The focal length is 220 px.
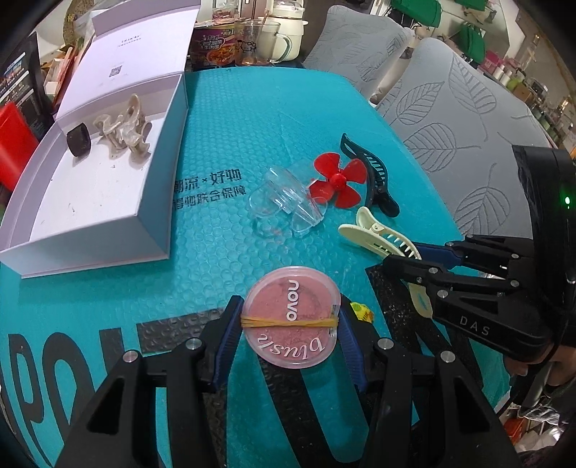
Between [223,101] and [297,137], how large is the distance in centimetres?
12.6

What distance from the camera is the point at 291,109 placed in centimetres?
25.6

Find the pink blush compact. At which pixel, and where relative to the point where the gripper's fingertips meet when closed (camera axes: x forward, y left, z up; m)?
(292, 317), offset (-0.025, -0.003, -0.002)

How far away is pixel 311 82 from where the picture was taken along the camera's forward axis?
0.967ft

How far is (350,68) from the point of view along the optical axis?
1.598 ft

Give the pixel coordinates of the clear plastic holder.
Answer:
(284, 202)

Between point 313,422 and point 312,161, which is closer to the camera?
point 313,422

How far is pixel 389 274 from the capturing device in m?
0.168

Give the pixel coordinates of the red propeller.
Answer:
(337, 184)

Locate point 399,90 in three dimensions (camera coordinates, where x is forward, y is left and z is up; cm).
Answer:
(32.4, -22.7, 30.9)

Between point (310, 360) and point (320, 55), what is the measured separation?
0.899m

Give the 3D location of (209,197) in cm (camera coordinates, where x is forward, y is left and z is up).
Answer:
(18.2, 6.7, 4.0)

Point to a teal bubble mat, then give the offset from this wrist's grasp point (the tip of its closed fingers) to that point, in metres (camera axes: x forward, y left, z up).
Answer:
[252, 119], offset (0.108, 0.041, 0.187)

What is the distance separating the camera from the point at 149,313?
0.435ft

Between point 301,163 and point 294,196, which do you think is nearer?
point 294,196

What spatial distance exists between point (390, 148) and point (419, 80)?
0.228 m

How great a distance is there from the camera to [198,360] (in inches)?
2.76

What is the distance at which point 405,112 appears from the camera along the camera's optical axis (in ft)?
1.081

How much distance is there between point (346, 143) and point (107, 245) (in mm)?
251

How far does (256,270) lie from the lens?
6.32 inches

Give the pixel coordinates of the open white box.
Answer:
(90, 202)

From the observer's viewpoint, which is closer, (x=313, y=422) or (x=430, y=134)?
(x=313, y=422)
